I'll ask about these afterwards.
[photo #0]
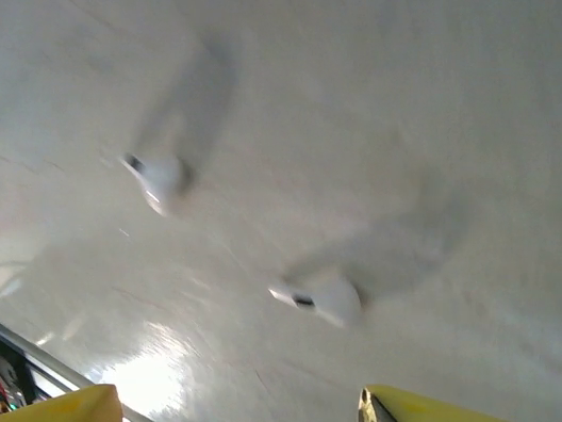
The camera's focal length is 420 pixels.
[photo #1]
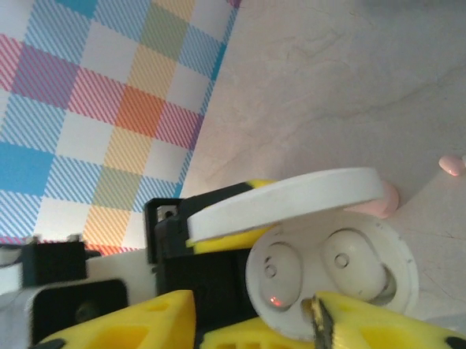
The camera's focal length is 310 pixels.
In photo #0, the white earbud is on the left.
